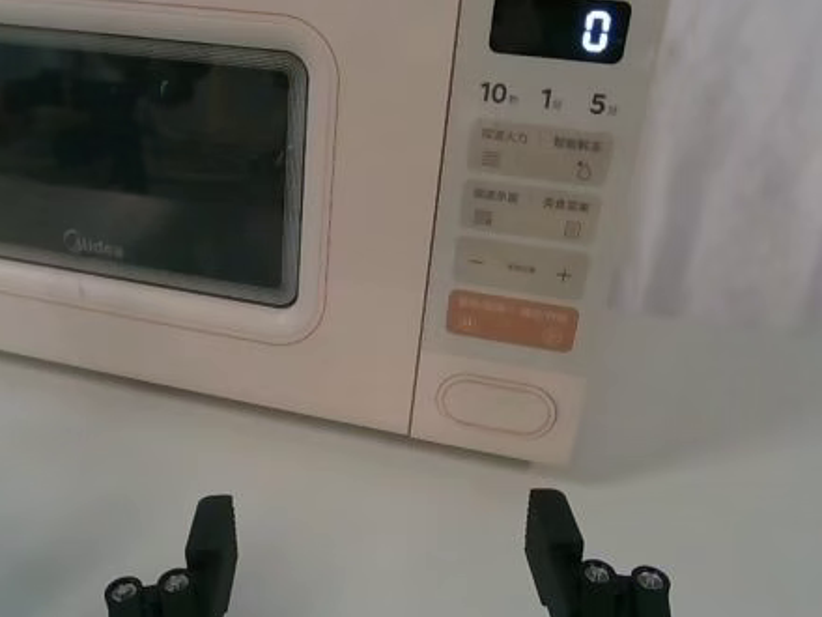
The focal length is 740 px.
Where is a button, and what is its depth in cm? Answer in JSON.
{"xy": [486, 404], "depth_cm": 35.9}
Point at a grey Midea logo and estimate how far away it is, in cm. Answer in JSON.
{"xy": [79, 245], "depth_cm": 39.0}
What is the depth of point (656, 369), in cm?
48.5
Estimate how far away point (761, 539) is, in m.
0.345
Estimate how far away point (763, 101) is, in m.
0.581
